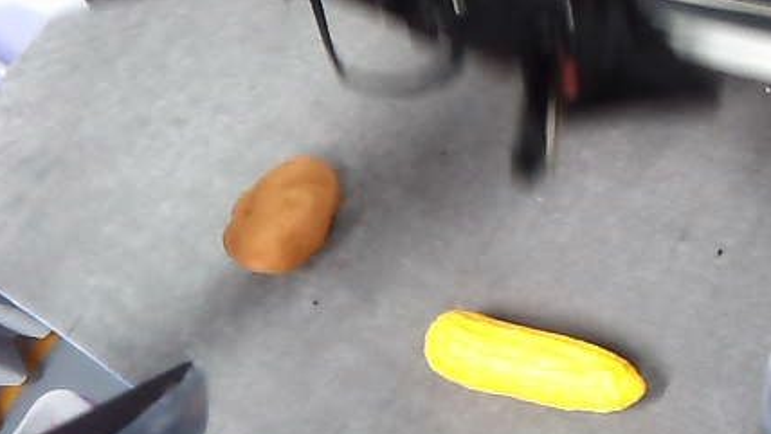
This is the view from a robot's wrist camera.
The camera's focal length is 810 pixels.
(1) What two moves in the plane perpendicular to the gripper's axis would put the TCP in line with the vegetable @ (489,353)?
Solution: 0.004 m to the left, 0.165 m down
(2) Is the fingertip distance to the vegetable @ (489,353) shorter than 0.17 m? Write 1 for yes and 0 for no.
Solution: 0
